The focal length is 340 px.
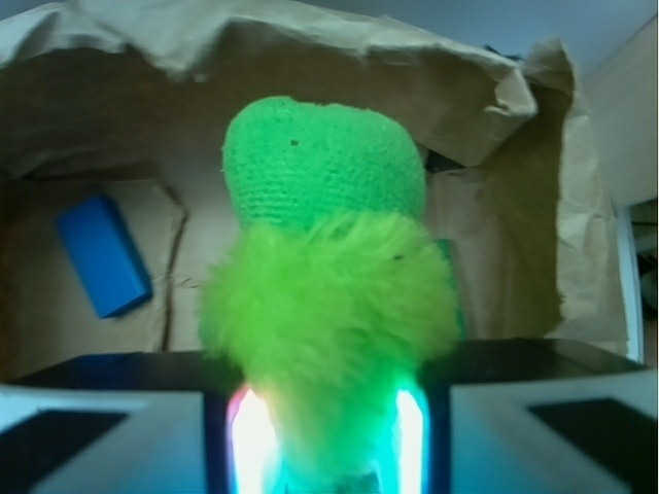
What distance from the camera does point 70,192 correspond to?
20.2 centimetres

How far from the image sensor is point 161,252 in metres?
0.197

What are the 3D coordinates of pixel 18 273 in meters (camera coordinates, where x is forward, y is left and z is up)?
(0.193, 0.179, -0.013)

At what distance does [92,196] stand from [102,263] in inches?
1.89

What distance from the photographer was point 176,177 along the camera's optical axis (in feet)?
0.676

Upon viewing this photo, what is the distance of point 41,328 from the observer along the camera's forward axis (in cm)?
18.8

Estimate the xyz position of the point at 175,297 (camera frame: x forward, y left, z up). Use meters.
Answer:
(0.194, 0.079, -0.027)

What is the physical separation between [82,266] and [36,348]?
0.059 meters

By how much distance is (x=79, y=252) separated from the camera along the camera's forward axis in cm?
18.6

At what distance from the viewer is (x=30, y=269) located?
7.62 inches

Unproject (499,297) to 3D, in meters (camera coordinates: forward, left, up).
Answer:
(0.169, -0.095, -0.023)

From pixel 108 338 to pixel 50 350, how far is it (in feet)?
0.120

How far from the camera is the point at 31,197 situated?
0.200 meters

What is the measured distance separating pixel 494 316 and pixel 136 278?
19.2 cm

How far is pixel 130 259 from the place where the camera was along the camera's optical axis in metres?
0.187

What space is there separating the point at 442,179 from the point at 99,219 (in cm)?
19.4

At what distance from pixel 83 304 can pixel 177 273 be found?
2.28 inches

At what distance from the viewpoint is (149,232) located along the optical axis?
0.200 m
